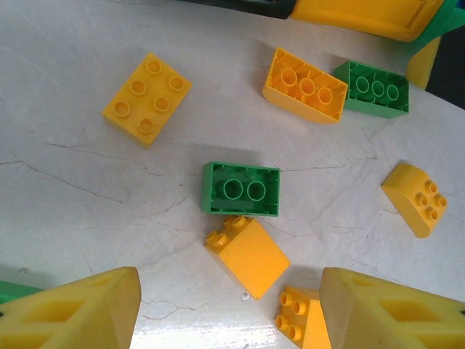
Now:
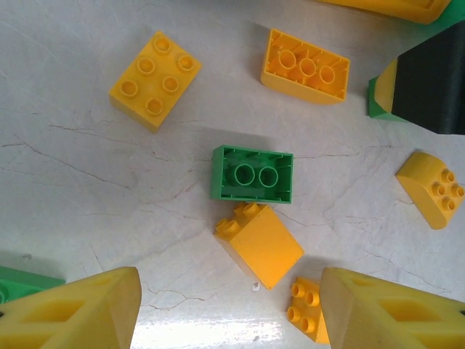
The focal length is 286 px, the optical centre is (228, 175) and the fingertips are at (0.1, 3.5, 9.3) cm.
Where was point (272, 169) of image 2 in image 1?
[260, 183]
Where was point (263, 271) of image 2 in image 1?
[251, 281]
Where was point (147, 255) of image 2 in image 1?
[140, 267]
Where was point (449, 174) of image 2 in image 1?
[431, 185]
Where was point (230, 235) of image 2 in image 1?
[219, 247]
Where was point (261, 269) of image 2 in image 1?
[250, 279]
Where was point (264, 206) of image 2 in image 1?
[251, 219]
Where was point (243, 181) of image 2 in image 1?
[231, 195]
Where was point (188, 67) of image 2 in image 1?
[178, 88]
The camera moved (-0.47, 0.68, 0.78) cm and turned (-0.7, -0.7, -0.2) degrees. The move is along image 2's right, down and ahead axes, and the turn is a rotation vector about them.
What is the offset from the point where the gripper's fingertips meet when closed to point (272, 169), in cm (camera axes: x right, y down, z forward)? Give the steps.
Same point in image 1: (260, 183)
Lens distortion: small
Corrected for the turn = (260, 183) rotated by (0.7, 0.7, 0.2) degrees = (264, 180)
Parallax in y = 180 - 169 = 11 px
Pixels from centre = 180 - 175 = 5 px
Depth = (focal length * move down - pixels from centre * move ahead) / parallax = (286 * 0.68 - 5 * 0.78) / 11 = (194.48 - 3.9) / 11 = 190.58 / 11 = 17.3 cm
Right of the camera = (x - centre x) * depth / focal length = (272 - 228) * 17.3 / 286 = 2.7 cm
Down from the camera = (y - centre y) * depth / focal length = (169 - 175) * 17.3 / 286 = -0.4 cm
Offset = (right, down, depth) - fingertips = (2.7, -0.4, 17.3) - (0.1, 3.5, 9.3) = (2.6, -3.9, 8.0) cm
Between the fingers? no
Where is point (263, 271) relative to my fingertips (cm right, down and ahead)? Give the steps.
Same point in image 1: (251, 281)
Lens distortion: small
Corrected for the turn = (251, 281) rotated by (0.7, 0.7, 0.2) degrees = (254, 277)
Parallax in x = 254 - 263 = -9 px, too small to triangulate
Depth ~ 16.0 cm
Right of the camera = (x - centre x) * depth / focal length = (263 - 228) * 16.0 / 286 = 2.0 cm
Down from the camera = (y - centre y) * depth / focal length = (271 - 175) * 16.0 / 286 = 5.4 cm
Offset = (right, down, depth) - fingertips = (2.0, 5.4, 16.0) - (0.1, 3.5, 9.3) = (1.9, 1.9, 6.7) cm
Between the fingers? no
